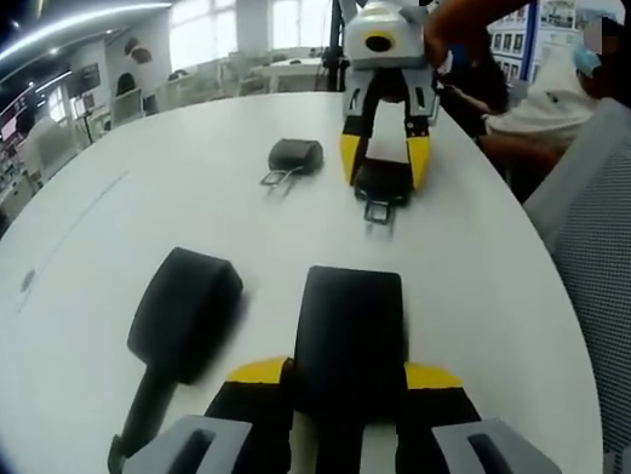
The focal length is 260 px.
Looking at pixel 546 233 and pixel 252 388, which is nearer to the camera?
pixel 252 388

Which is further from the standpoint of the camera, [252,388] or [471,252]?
[471,252]

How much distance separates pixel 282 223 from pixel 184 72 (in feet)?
14.974

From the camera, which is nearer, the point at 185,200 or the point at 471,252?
the point at 471,252

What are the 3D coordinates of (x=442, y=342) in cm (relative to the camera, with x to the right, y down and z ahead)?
(7.2, 6.1, 12.4)

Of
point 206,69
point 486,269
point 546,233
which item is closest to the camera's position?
point 486,269

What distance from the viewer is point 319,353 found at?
9.8 cm

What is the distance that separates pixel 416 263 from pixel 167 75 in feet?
15.855

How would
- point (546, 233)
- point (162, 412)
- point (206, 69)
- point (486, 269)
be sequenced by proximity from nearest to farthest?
point (162, 412)
point (486, 269)
point (546, 233)
point (206, 69)

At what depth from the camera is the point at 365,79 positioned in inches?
8.92

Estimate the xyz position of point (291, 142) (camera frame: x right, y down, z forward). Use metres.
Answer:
(-0.028, -0.104, 0.268)

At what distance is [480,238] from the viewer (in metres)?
0.183

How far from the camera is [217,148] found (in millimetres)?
345

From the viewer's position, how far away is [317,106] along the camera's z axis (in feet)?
1.607

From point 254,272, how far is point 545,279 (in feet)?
0.751

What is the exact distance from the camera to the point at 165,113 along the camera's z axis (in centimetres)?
65.8

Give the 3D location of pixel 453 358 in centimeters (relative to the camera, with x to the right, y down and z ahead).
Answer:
(7.6, 6.8, 11.6)

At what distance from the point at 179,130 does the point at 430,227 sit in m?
0.517

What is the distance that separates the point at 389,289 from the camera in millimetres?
114

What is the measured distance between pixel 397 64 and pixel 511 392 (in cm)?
28.8

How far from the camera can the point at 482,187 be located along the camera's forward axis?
24.1 cm

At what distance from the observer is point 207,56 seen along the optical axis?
3.329 m

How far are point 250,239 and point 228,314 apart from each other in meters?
0.068
